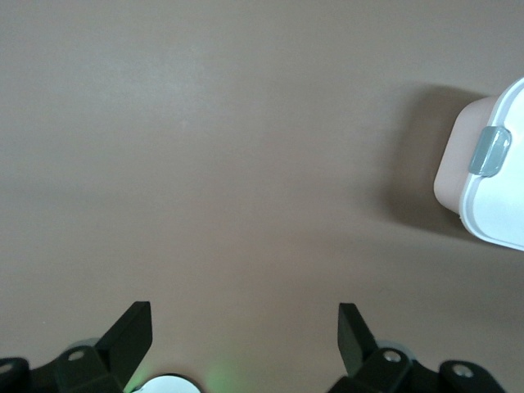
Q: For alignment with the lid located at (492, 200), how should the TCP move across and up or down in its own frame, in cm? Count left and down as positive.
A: (-32.4, -3.8)
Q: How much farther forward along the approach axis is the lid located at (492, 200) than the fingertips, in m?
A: 0.275
